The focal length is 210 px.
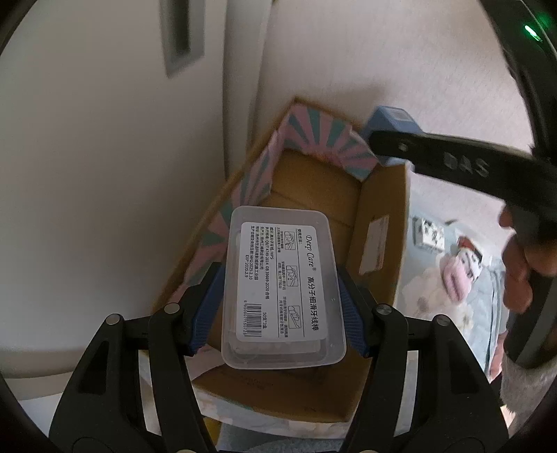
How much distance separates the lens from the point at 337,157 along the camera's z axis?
0.33 meters

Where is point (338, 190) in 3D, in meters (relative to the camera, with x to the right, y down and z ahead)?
(0.103, -0.068, 0.345)

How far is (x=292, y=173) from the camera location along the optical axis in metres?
0.34

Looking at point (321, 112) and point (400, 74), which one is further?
point (321, 112)

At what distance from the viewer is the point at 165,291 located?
0.555ft

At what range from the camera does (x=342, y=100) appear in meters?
0.25

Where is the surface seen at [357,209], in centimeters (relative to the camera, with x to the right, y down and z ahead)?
(13.3, -3.5, 33.9)

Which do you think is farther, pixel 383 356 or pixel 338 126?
pixel 338 126

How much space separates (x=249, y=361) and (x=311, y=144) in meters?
0.33

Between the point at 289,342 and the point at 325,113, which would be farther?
the point at 325,113

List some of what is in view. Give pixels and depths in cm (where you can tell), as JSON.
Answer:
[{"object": "clear plastic floss-pick box", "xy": [282, 292]}, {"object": "open cardboard box", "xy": [379, 215], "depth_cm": 26.1}, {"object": "blue carton", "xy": [390, 122]}, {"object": "flowered cloth", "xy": [417, 296], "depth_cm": 29.0}]

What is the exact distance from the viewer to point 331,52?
19.2 centimetres

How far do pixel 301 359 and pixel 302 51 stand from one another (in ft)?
1.03

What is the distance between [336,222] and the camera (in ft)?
1.07

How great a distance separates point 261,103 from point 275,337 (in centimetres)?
32.7

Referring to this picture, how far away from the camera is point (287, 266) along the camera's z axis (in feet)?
0.36

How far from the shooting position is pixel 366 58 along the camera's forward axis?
7.16 inches

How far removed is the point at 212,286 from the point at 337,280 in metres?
0.06
